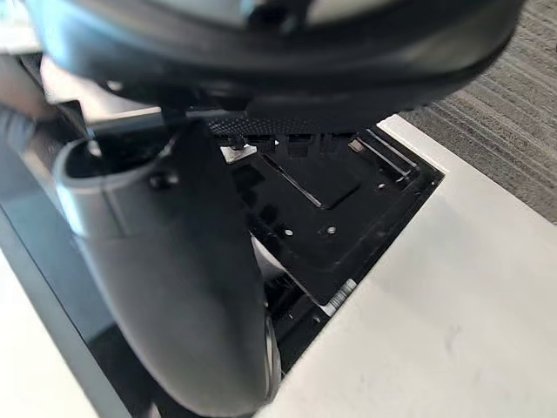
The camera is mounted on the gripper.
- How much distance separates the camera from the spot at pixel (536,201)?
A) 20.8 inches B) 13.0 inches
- A
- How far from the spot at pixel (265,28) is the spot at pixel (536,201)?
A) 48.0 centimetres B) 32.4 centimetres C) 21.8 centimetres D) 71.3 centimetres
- D
